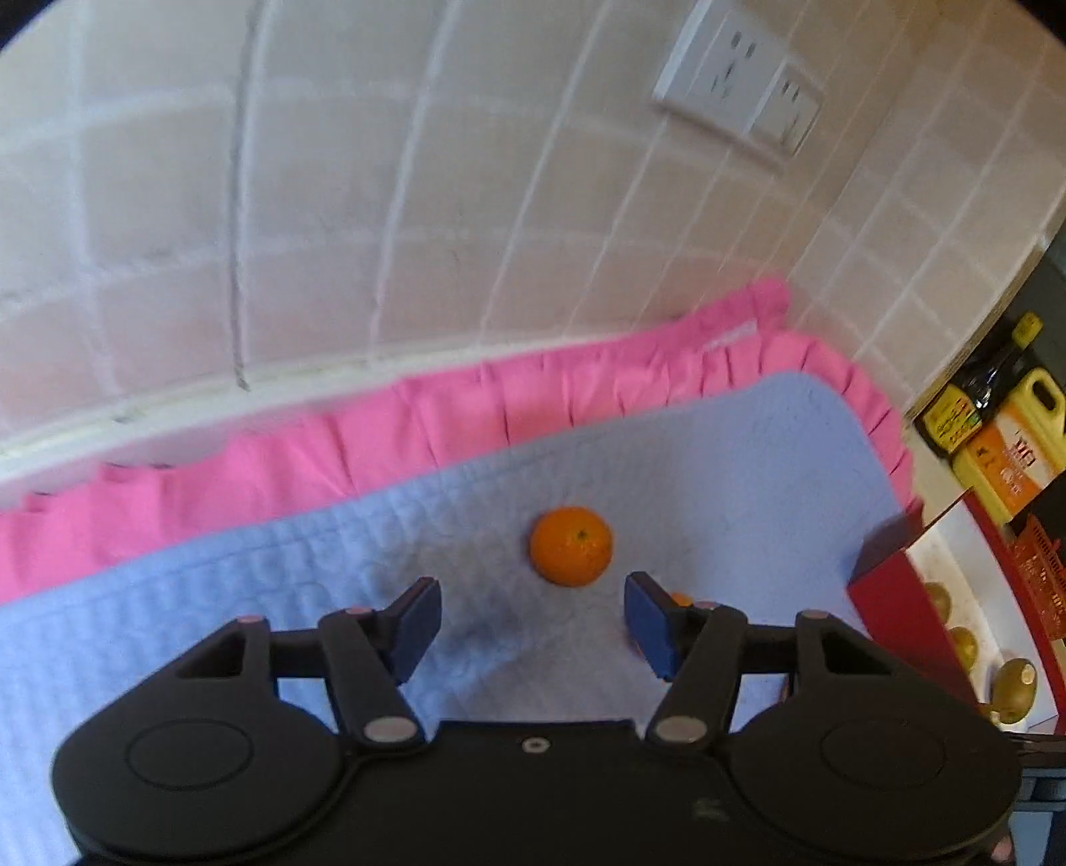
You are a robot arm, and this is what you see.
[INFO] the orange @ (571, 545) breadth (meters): 0.042
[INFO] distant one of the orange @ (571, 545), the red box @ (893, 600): red box
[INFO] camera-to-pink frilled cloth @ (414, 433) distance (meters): 0.263
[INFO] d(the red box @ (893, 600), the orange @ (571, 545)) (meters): 0.255
